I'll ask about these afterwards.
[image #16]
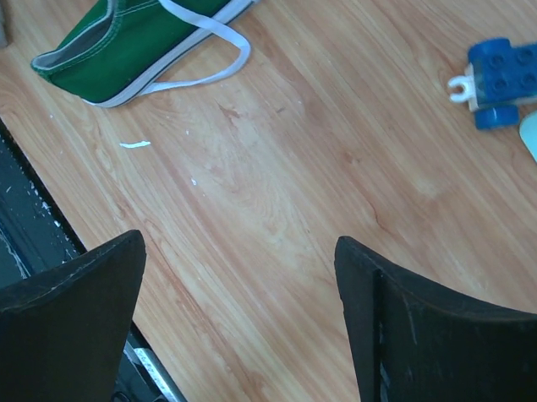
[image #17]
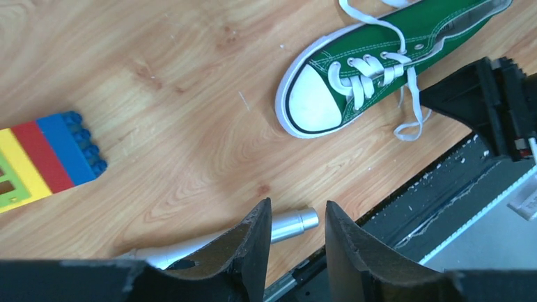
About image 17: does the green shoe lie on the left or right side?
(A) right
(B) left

A

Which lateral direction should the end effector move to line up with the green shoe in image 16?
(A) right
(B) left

B

